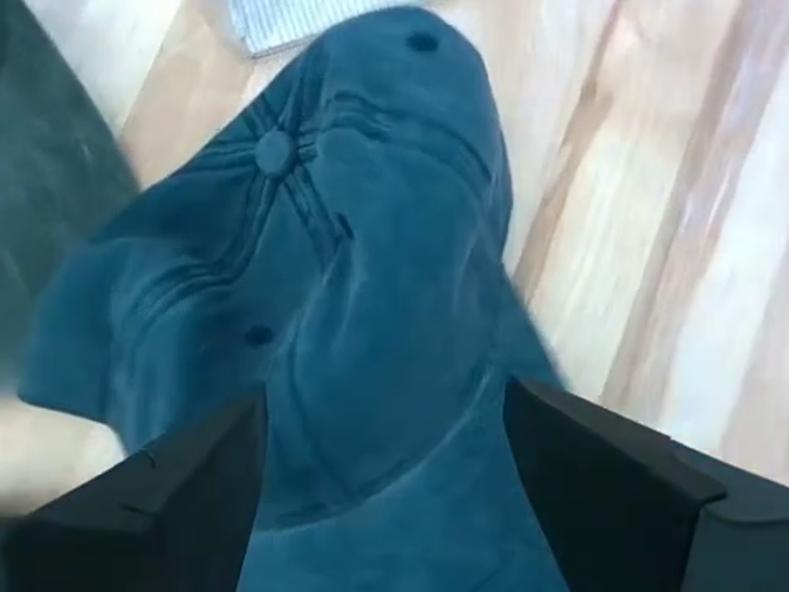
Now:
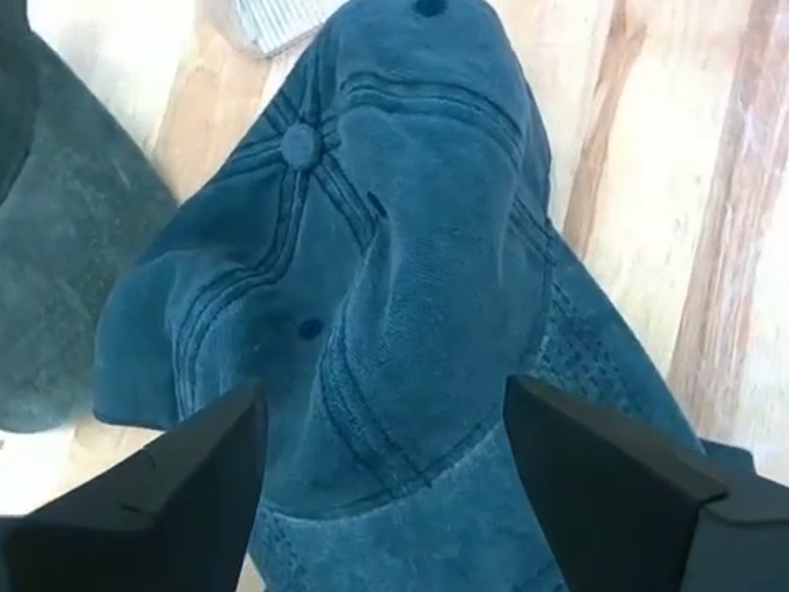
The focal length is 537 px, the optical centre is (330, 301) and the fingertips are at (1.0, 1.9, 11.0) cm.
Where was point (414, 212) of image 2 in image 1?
[381, 239]
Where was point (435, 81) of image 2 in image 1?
[418, 116]
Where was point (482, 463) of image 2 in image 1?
[413, 490]
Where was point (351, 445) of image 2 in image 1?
[287, 460]
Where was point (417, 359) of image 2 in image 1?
[364, 383]
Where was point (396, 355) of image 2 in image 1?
[344, 376]
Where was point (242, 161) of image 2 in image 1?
[213, 157]
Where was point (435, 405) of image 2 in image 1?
[375, 430]
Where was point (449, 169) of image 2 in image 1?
[419, 203]
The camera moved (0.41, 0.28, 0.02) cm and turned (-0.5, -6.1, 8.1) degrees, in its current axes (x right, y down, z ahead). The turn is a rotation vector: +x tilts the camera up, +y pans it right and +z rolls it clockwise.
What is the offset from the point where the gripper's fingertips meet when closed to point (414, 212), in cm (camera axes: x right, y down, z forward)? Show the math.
Match in image 1: (381, 239)
Lens distortion: small
With the camera's turn undone = (381, 239) rotated by (0.5, 6.1, -8.1) degrees = (430, 223)
Shift in x = 430 - 414 = 16 px
Pixels from centre = 430 - 330 = 100 px
Depth = (focal length * move right - pixels from centre * move ahead) / shift = (537 * 0.41 - 100 * 0.02) / 16 = (220.17 - 2) / 16 = 218.17 / 16 = 13.6 cm
Right of the camera = (x - centre x) * depth / focal length = (414 - 330) * 13.6 / 537 = 2.1 cm
Down from the camera = (y - centre y) * depth / focal length = (212 - 301) * 13.6 / 537 = -2.3 cm
From the fingertips = (right, down, depth) - fingertips = (2.1, -2.3, 13.6) - (1.0, 1.9, 11.0) = (1.1, -4.2, 2.6) cm
Between the fingers? no
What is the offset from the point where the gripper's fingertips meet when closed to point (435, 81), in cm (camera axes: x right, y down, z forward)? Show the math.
Match in image 1: (418, 116)
Lens distortion: small
With the camera's turn undone = (418, 116) rotated by (0.5, 6.1, -8.1) degrees = (450, 92)
Shift in x = 450 - 435 = 15 px
Pixels from centre = 450 - 330 = 120 px
Depth = (focal length * move right - pixels from centre * move ahead) / shift = (537 * 0.41 - 120 * 0.02) / 15 = (220.17 - 2.4) / 15 = 217.77 / 15 = 14.5 cm
Right of the camera = (x - centre x) * depth / focal length = (435 - 330) * 14.5 / 537 = 2.8 cm
Down from the camera = (y - centre y) * depth / focal length = (81 - 301) * 14.5 / 537 = -5.9 cm
From the fingertips = (right, down, depth) - fingertips = (2.8, -5.9, 14.5) - (1.0, 1.9, 11.0) = (1.8, -7.8, 3.5) cm
Between the fingers? no
